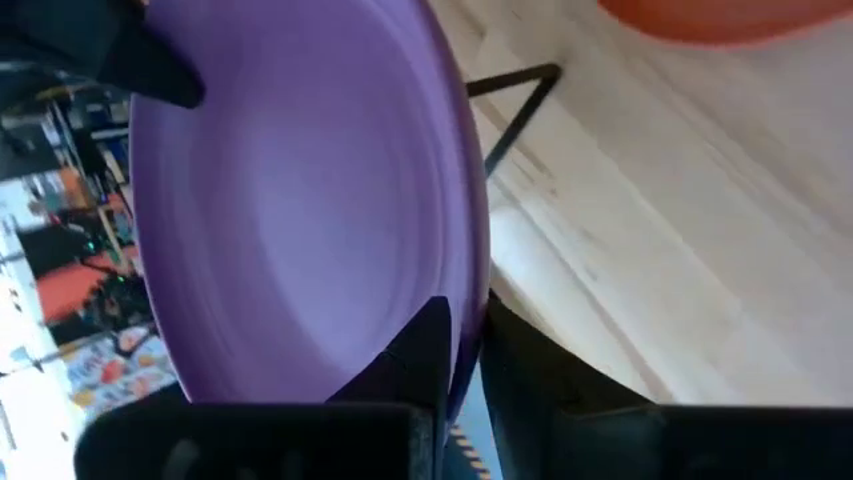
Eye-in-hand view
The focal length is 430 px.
Input: Is the pointing axis of your fingers within 3 cm of the purple round plate near (x=309, y=182)? (yes/no)
Output: No.
Input: remaining TCP advance to the purple round plate near (x=309, y=182) in cm? Leave out the unit.
Output: 6.5
